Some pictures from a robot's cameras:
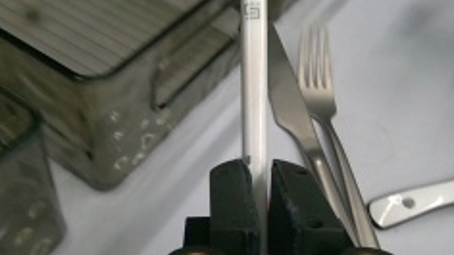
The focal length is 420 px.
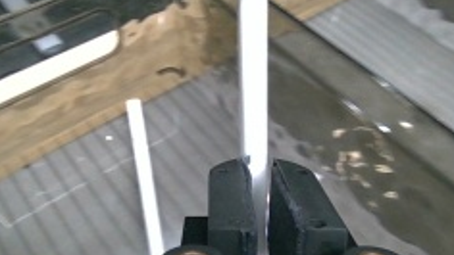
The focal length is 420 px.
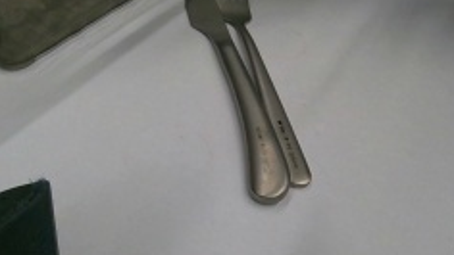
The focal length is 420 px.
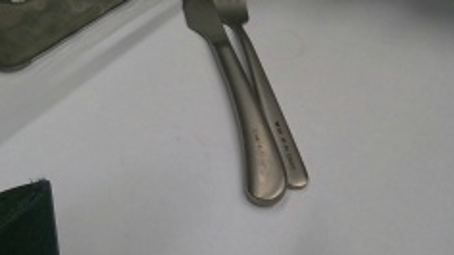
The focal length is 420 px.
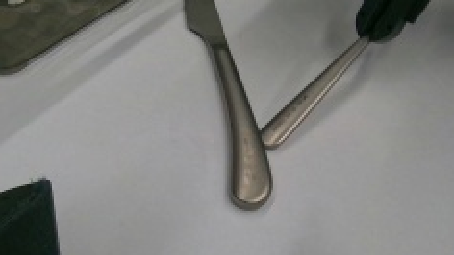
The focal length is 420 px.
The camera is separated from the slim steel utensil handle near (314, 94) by 23.2 cm.
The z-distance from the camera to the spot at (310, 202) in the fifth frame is 18.5 cm.
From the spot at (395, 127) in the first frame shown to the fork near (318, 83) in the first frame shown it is 5.7 cm.
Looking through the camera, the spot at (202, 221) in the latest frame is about 16.9 cm away.
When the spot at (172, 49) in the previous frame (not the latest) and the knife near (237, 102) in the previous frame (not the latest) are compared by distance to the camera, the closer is the knife near (237, 102) in the previous frame (not the latest).
